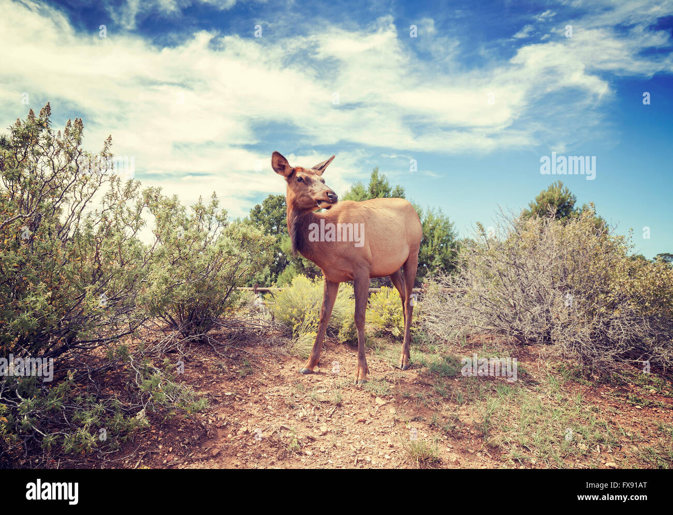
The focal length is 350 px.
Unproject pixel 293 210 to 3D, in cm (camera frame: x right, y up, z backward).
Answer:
(-61, 66, -488)

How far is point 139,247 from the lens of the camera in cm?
458

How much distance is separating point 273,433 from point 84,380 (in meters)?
2.30

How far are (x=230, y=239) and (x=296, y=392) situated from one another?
2668 millimetres

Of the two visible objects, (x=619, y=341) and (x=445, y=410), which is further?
(x=619, y=341)

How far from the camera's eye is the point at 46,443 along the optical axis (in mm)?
3068

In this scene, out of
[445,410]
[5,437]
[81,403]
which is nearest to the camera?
[5,437]

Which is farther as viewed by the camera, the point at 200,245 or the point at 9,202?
the point at 200,245

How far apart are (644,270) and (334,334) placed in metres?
5.71

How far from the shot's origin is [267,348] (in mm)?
6145

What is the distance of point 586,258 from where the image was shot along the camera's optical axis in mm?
6605

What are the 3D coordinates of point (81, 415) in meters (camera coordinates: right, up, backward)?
(-2.44, -1.51, -3.30)

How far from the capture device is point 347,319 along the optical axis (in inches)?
277

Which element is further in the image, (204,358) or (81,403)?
(204,358)

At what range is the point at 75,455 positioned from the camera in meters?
3.23

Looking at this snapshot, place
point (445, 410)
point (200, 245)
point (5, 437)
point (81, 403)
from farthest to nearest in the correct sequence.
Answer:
point (200, 245)
point (445, 410)
point (81, 403)
point (5, 437)

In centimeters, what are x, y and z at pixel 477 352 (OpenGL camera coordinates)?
(286, -193, -702)

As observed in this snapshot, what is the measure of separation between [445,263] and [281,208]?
29.6ft

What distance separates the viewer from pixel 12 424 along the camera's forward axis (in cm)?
302

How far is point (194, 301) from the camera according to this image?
5.50 metres

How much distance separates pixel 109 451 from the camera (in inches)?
131

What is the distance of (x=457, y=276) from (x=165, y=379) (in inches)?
273

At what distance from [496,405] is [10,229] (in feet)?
20.6
